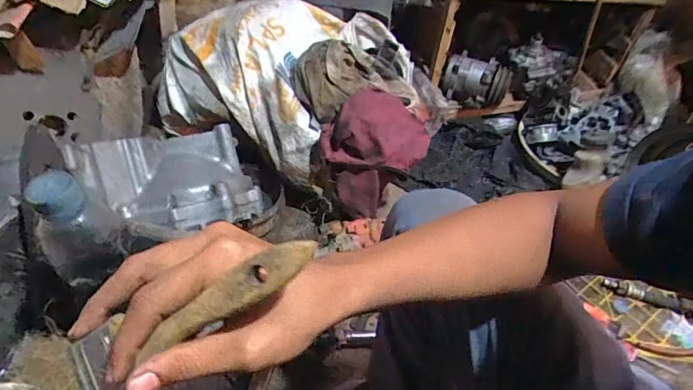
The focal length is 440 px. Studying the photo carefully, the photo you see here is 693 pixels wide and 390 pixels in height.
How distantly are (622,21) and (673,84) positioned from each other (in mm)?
230

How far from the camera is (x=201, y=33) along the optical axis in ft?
3.47

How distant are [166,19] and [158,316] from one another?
3.810 ft

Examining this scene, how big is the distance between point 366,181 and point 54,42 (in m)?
0.72

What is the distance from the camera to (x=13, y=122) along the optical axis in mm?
900

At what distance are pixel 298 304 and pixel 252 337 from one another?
0.03 metres

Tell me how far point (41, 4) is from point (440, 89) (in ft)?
3.12

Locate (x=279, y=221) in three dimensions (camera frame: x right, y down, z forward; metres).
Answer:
(-0.153, 0.060, 0.996)

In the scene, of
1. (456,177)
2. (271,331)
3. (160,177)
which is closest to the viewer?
(271,331)

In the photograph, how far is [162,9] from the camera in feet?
3.76

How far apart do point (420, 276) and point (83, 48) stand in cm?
99.8

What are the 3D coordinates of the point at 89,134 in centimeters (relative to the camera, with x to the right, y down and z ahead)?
(-58.6, -13.7, 100.4)

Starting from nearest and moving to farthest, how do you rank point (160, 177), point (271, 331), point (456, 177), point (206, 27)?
point (271, 331) → point (160, 177) → point (206, 27) → point (456, 177)

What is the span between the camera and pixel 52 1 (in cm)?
85.3

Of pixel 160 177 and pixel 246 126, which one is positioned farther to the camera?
pixel 246 126

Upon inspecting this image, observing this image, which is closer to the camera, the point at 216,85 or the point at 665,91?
the point at 216,85

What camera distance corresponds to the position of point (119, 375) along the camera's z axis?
0.23m

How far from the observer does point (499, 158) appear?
1.25m

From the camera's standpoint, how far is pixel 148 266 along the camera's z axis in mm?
257

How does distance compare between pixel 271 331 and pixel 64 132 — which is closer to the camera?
pixel 271 331

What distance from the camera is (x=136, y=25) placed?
1.08 metres

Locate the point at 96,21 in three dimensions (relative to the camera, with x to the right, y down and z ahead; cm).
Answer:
(-55.0, -38.2, 96.8)

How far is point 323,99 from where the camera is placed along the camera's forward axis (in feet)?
3.08
